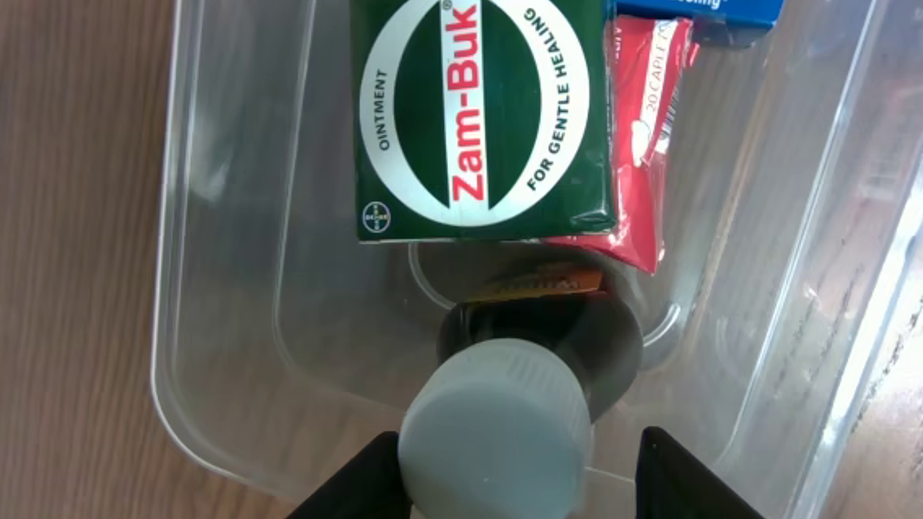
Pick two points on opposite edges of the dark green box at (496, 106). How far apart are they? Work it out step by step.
Real span ≈ 6.0 cm
Edge pixels: (355, 112), (607, 102)
Span in the image = sqrt((607 - 355)^2 + (112 - 102)^2) = 252 px
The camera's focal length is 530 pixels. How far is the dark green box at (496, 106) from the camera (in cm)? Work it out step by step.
Distance from the camera = focal length * real span / span in the image = 530 * 6.0 / 252 = 12.6 cm
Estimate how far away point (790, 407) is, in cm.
18.4
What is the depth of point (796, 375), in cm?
18.2
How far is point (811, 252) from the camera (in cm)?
17.5
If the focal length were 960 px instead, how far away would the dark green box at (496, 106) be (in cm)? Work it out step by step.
Distance from the camera = focal length * real span / span in the image = 960 * 6.0 / 252 = 22.9 cm
